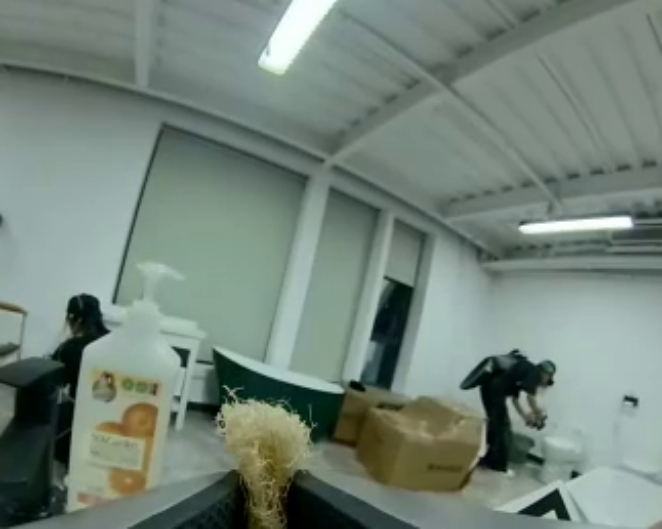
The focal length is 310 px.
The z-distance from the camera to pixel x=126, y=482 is 21.0 centimetres.
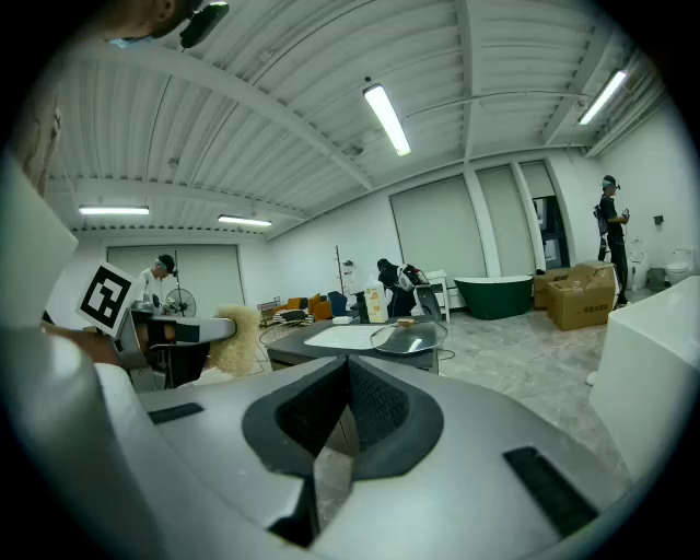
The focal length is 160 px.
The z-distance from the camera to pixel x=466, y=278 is 261.2 centimetres.
